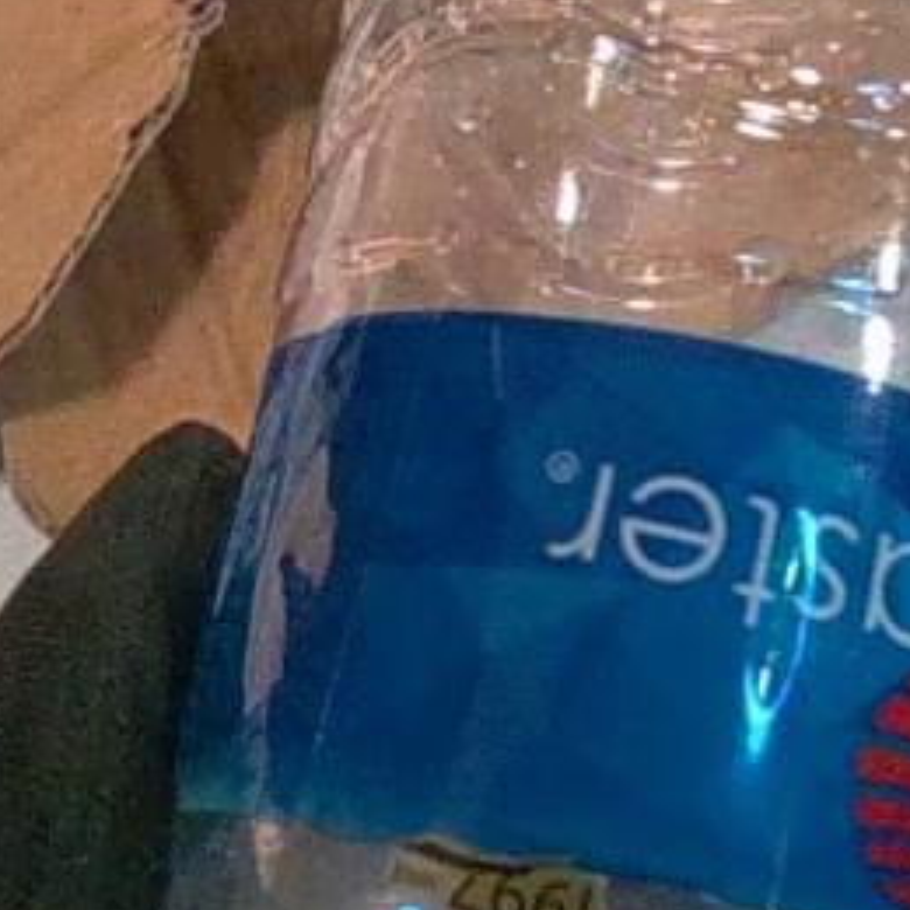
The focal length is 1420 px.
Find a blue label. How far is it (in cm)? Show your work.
Location: (589, 593)
Opposite edges: (585, 866), (708, 341)
Apparent size = sqrt((708 - 585)**2 + (866 - 341)**2) = 539 px
Actual size ~ 2.6 cm
Depth = focal length * actual size / apparent size = 1420 * 2.6 / 539 = 6.8 cm
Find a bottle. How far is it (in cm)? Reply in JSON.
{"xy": [621, 712], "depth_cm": 6.5}
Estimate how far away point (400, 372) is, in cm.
7.4
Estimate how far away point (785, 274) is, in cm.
7.5
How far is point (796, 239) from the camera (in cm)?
7.6
